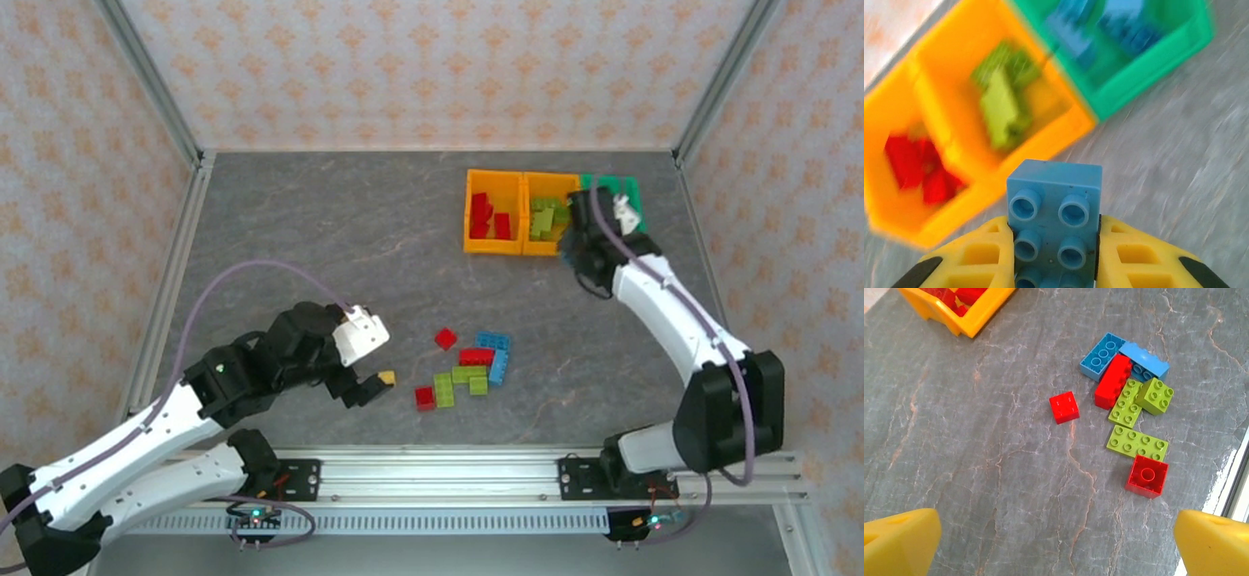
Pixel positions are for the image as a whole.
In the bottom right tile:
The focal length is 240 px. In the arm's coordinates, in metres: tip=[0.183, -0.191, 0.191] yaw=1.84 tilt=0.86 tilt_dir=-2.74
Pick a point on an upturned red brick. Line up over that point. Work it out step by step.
Upturned red brick: pixel (1147, 476)
Going straight down, the gripper lands at: (1084, 527)
Offset right in the image ≈ 0.067 m
Offset up in the image ≈ 0.048 m
Image right, in the arm's axes = (cos(yaw), sin(yaw)) = (cos(1.84), sin(1.84)) = (-0.266, 0.964)
Image up, in the arm's axes = (-sin(yaw), cos(yaw)) = (-0.964, -0.266)
Move = offset right · image right + offset up · image up = 0.067 · (-0.266, 0.964) + 0.048 · (-0.964, -0.266) = (-0.064, 0.052) m
Target = tip + move = (0.183, -0.191) + (-0.064, 0.052) = (0.119, -0.139) m
Distance to move = √((-0.064)² + 0.052²) = 0.082 m
Already lined up (within 0.02 m)? 0.082 ≥ 0.02, so no
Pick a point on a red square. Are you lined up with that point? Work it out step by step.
Red square: pixel (1063, 407)
Going straight down, the gripper lands at: (1084, 527)
Offset right in the image ≈ -0.017 m
Offset up in the image ≈ 0.143 m
Image right, in the arm's axes = (cos(yaw), sin(yaw)) = (cos(1.84), sin(1.84)) = (-0.266, 0.964)
Image up, in the arm's axes = (-sin(yaw), cos(yaw)) = (-0.964, -0.266)
Move = offset right · image right + offset up · image up = -0.017 · (-0.266, 0.964) + 0.143 · (-0.964, -0.266) = (-0.133, -0.054) m
Target = tip + move = (0.183, -0.191) + (-0.133, -0.054) = (0.050, -0.245) m
Distance to move = √((-0.133)² + (-0.054)²) = 0.144 m
Lined up (within 0.02 m)? 0.144 ≥ 0.02, so no
